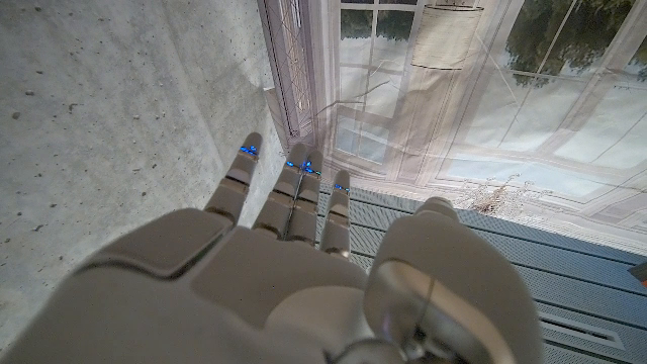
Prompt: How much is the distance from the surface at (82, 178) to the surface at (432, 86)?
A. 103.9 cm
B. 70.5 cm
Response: B. 70.5 cm

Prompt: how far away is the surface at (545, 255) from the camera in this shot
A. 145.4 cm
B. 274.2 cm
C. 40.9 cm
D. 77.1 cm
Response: A. 145.4 cm

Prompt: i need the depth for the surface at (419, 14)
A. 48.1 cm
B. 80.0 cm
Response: A. 48.1 cm

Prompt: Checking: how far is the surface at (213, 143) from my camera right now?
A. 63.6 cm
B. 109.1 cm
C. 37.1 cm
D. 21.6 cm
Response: A. 63.6 cm

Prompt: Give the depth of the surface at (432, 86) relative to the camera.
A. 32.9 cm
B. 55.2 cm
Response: B. 55.2 cm

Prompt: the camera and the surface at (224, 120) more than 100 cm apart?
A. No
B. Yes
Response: A. No

